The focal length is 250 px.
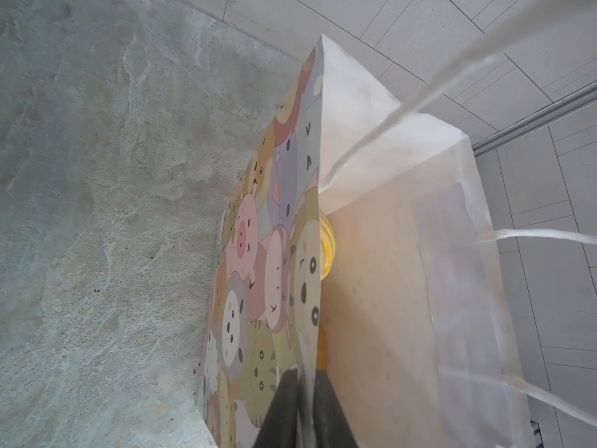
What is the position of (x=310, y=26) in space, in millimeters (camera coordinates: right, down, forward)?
(24, -350, 492)

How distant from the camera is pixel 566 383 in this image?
0.558 metres

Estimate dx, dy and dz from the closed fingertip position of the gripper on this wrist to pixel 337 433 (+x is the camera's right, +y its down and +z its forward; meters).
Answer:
(0.008, -0.007, -0.032)

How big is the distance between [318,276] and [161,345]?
270 millimetres

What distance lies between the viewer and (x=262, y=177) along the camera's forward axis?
0.159 meters

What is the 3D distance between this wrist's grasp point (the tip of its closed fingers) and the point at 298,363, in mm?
10

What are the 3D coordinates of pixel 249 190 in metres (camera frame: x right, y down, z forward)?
(-0.037, -0.023, 0.192)

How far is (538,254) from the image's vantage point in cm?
64.1

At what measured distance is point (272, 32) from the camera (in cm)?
47.7

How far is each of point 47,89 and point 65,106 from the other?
0.85 inches

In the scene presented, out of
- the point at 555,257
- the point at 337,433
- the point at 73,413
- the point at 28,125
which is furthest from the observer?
the point at 555,257

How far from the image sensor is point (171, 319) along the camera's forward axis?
28.6cm

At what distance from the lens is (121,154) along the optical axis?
1.004 ft

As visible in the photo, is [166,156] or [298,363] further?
[166,156]

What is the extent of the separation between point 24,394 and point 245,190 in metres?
0.258

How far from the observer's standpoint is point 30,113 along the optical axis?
27.6cm

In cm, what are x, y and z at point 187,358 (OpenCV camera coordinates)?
(-12.6, 14.4, 28.3)

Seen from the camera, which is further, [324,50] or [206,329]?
[206,329]

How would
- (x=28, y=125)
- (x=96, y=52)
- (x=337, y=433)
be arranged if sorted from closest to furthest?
1. (x=337, y=433)
2. (x=28, y=125)
3. (x=96, y=52)

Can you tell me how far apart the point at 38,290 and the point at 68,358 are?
0.067 meters

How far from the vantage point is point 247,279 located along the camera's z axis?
167 mm

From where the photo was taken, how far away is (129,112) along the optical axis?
323 mm

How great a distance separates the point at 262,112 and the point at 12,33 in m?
0.284

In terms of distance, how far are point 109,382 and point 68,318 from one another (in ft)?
0.236

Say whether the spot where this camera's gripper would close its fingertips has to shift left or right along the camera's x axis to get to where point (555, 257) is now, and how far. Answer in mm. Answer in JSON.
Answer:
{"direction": "right", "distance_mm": 651}

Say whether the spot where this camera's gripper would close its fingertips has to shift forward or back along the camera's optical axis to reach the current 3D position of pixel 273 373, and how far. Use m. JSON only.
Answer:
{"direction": "forward", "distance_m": 0.018}

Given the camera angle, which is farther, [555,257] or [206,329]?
[555,257]
